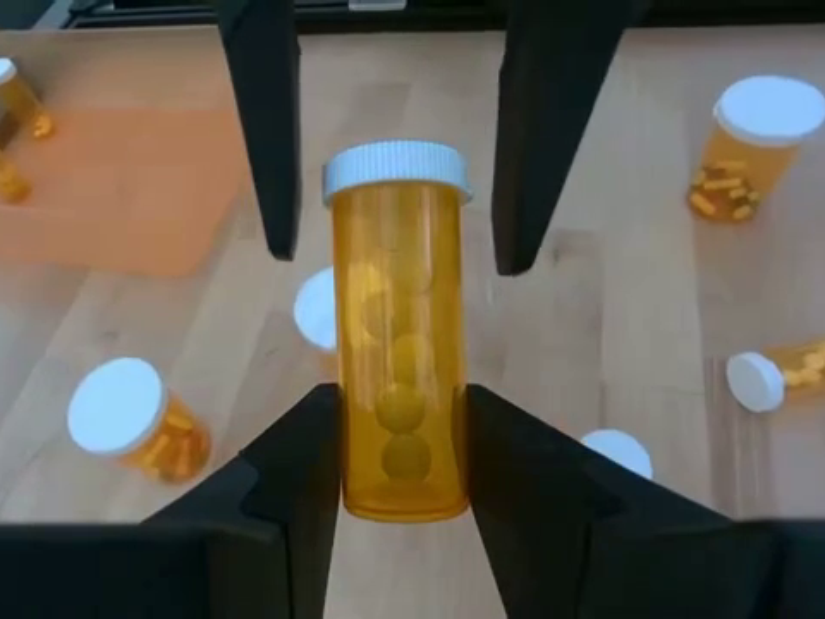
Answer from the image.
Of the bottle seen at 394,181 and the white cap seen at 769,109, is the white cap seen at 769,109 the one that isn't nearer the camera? yes
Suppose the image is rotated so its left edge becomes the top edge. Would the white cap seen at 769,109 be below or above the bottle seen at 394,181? below
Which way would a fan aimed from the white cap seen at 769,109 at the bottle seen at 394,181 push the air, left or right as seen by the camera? left
